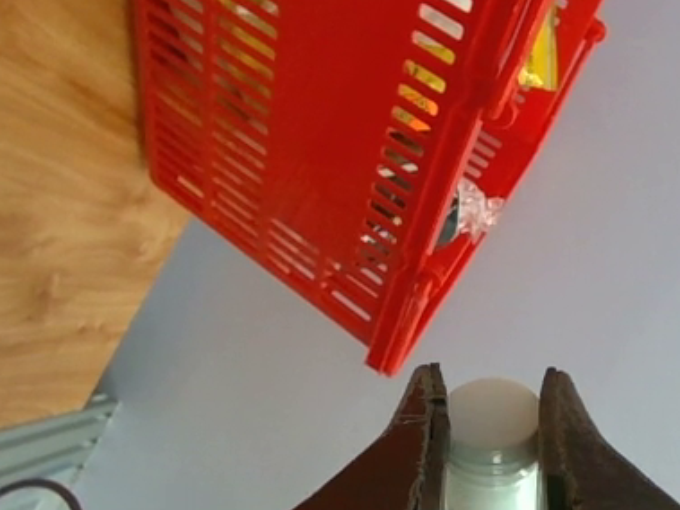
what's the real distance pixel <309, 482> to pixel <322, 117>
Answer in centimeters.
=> ~44.7cm
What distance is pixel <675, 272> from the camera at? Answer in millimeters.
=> ~718mm
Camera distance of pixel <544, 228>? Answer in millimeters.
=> ~750mm
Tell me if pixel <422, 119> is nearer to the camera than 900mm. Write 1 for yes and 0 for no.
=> 1
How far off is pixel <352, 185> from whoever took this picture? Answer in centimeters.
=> ~47.3cm
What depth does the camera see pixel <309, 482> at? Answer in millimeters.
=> ~782mm
